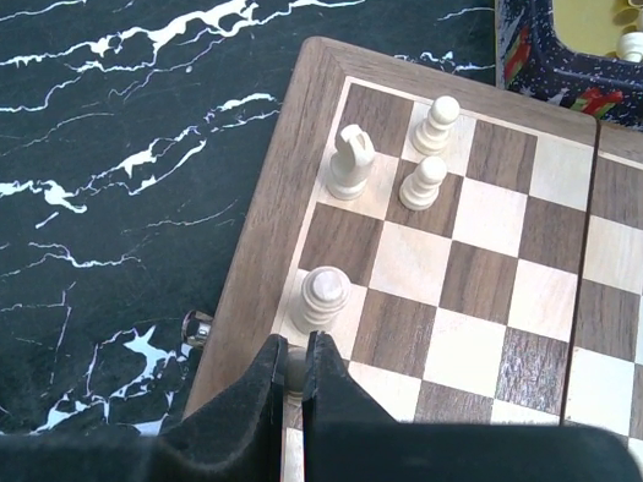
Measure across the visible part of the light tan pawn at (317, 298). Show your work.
Actual size ≈ 1.4 cm
Edge pixels: (299, 290), (340, 310)
Size in pixels = √((340 − 299)² + (310 − 290)²) = 46 px
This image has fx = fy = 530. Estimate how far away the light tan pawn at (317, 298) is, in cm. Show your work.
Distance = focal length × actual size / size in pixels = 530 × 1.4 / 46 = 16.1 cm
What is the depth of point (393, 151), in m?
0.235
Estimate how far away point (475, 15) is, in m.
0.290
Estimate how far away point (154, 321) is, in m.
0.229
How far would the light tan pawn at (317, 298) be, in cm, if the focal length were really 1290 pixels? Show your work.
Distance = focal length × actual size / size in pixels = 1290 × 1.4 / 46 = 39.3 cm
